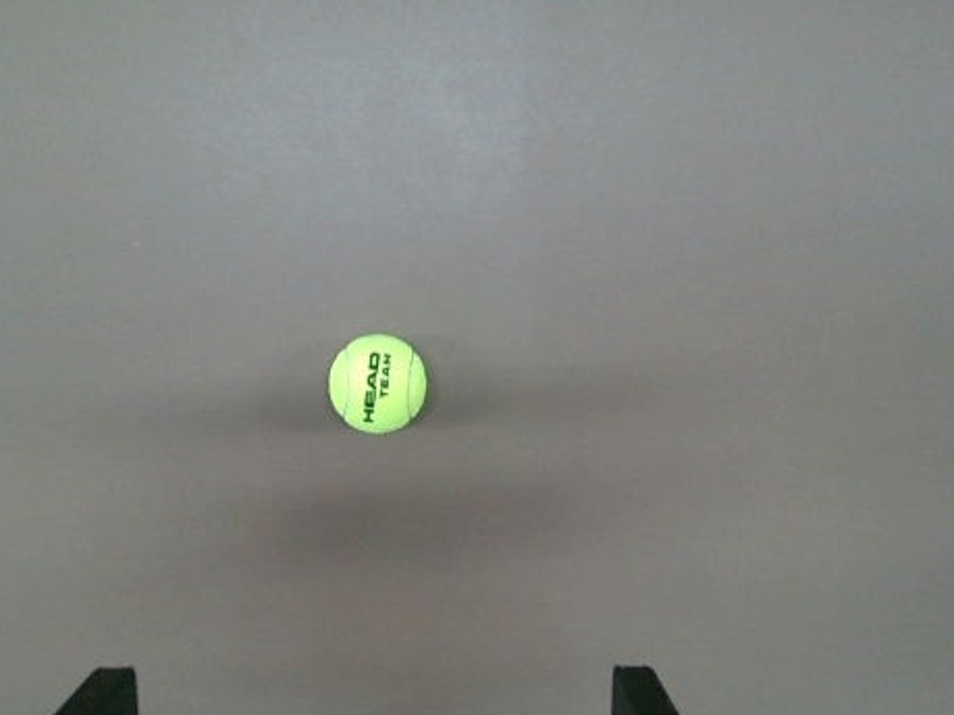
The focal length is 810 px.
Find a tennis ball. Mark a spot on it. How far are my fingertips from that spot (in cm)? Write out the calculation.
Where the fingertips would meet: pixel (377, 683), depth ≈ 16.4 cm
Tennis ball: pixel (377, 385), depth ≈ 52.0 cm
Ahead = object depth - fingertip depth = 52.0 - 16.4 = 35.6 cm
Right of the fingertips ≈ -2.3 cm
Down from the fingertips ≈ -5.8 cm
Distance = √(ahead² + right² + down²) = √(35.6² + (-2.3)² + (-5.8)²) = 36.1 cm
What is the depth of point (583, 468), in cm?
59.7
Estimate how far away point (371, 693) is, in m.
0.627
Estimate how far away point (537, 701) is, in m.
0.631
